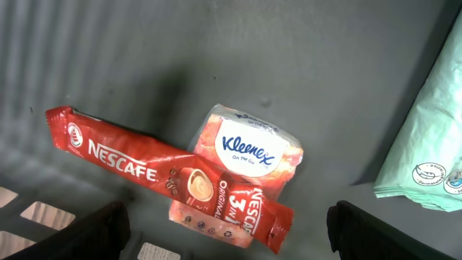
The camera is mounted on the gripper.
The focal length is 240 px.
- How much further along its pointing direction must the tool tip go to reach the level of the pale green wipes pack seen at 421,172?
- Approx. 1.2 in.
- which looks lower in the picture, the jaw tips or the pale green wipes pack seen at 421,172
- In the picture, the jaw tips appear lower than the pale green wipes pack seen at 421,172.
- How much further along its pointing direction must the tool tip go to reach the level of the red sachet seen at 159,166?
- Approx. 1.4 in.
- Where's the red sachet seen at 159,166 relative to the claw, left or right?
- My answer: left.
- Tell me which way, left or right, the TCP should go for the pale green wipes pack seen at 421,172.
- Looks like right.
